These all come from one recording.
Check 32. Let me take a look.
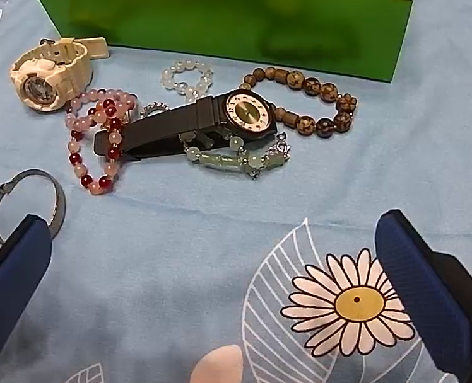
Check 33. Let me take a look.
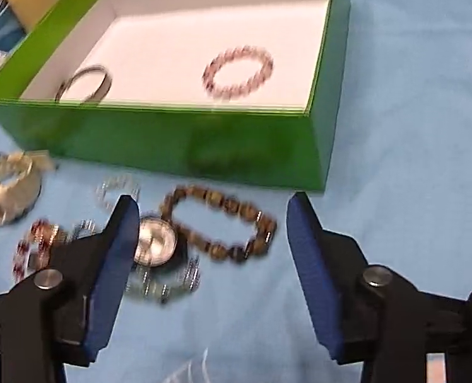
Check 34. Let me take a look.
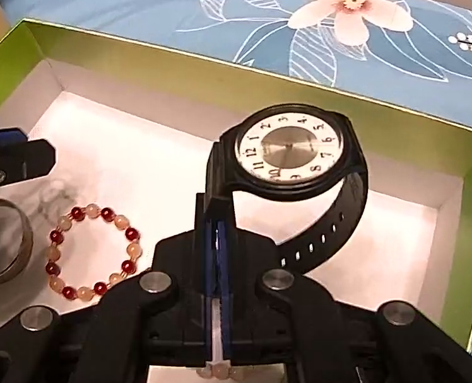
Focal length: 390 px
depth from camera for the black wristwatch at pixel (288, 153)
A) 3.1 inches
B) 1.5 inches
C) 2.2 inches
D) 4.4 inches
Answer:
D
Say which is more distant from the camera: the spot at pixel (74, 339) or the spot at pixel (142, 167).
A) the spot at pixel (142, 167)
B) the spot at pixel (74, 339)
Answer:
A
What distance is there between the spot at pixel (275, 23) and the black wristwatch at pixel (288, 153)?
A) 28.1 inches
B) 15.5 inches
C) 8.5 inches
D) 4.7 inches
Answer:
C
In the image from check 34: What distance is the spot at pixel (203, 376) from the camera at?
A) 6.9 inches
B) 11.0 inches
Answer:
A
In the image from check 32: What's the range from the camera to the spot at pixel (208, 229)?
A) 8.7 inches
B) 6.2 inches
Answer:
A
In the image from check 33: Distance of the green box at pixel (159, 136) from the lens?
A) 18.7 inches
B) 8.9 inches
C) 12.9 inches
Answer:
B
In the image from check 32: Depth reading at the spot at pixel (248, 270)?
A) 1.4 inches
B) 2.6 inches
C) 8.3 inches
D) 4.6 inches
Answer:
C
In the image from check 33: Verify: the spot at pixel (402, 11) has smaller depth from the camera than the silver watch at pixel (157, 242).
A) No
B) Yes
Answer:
A
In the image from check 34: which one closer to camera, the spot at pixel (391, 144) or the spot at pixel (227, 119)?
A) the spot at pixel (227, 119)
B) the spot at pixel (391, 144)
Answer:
B
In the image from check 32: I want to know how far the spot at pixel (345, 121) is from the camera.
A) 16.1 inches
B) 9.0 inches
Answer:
B
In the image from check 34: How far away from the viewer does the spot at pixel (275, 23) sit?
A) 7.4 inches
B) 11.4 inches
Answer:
B
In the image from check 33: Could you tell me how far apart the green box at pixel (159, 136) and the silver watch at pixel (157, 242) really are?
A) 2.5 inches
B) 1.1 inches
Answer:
A
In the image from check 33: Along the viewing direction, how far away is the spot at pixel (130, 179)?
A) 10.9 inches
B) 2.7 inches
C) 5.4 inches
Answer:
A
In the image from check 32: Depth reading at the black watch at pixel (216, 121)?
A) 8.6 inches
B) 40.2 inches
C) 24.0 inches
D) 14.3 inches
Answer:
A
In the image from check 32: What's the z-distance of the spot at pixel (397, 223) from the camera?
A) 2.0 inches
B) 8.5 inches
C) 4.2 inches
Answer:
C
